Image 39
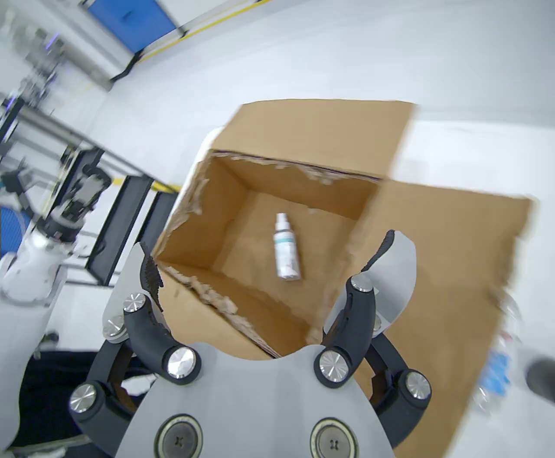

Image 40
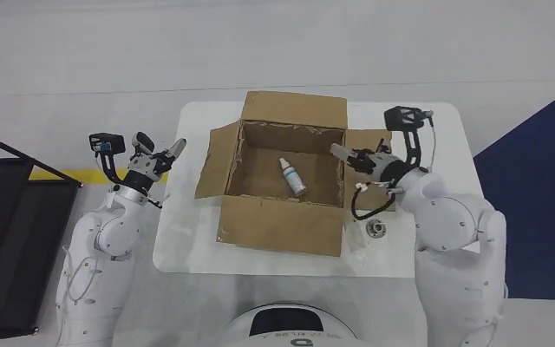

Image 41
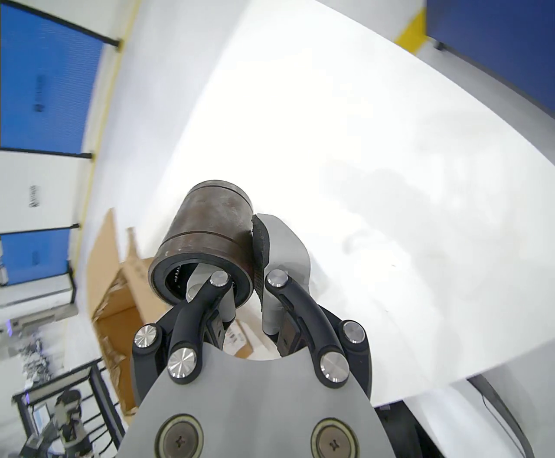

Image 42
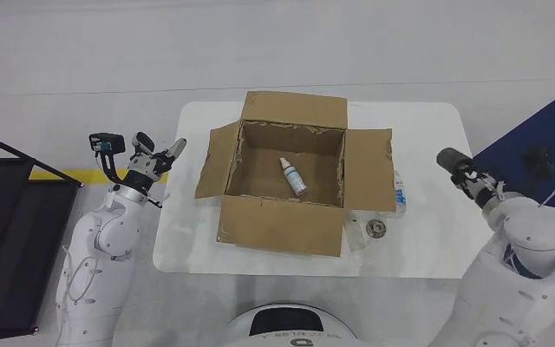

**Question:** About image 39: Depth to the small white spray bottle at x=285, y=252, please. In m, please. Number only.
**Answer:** 0.38

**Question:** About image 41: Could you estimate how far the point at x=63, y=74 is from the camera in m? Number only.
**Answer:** 1.96

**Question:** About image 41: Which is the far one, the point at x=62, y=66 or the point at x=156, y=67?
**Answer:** point at x=62, y=66

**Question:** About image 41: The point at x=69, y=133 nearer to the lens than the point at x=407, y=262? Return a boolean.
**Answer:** False

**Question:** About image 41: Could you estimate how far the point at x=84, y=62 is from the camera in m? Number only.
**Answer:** 1.99

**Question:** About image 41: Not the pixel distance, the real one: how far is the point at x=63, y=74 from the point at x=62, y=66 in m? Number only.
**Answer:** 0.08

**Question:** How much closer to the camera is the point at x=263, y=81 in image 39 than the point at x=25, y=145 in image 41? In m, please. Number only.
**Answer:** 0.50

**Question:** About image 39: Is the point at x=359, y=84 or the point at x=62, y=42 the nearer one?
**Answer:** point at x=359, y=84

